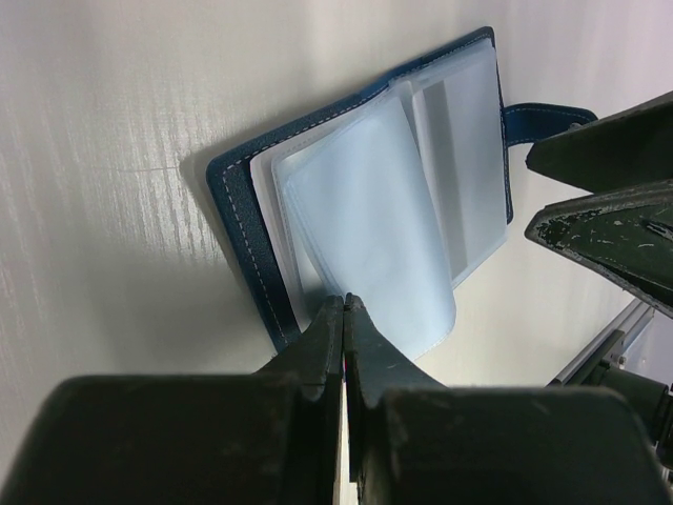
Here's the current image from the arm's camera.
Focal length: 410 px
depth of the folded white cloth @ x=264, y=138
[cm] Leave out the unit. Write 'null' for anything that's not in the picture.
null

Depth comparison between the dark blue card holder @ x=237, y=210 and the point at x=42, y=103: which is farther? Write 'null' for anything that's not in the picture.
dark blue card holder @ x=237, y=210

